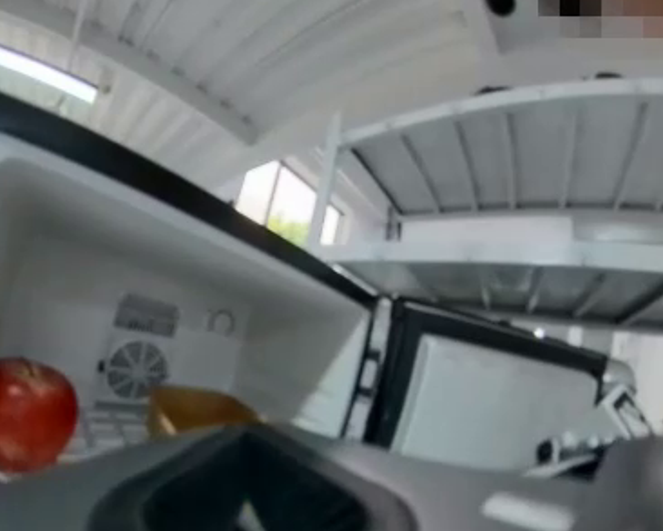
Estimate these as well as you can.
In camera coordinates, the spot at pixel 263,73 has a depth of 1.7 m.
Of the spot at pixel 263,113 and the apple at 20,414, the more distant from the viewpoint is the spot at pixel 263,113.
The spot at pixel 433,77 and the apple at 20,414 sit about 2.0 m from each other.
Checking the spot at pixel 433,77 against the spot at pixel 263,138, the farther from the camera turns out to be the spot at pixel 263,138.
The estimated distance from the spot at pixel 263,113 to the spot at pixel 151,42 is 1.0 m.
As for the spot at pixel 151,42 and the spot at pixel 368,305, the farther away is the spot at pixel 151,42.
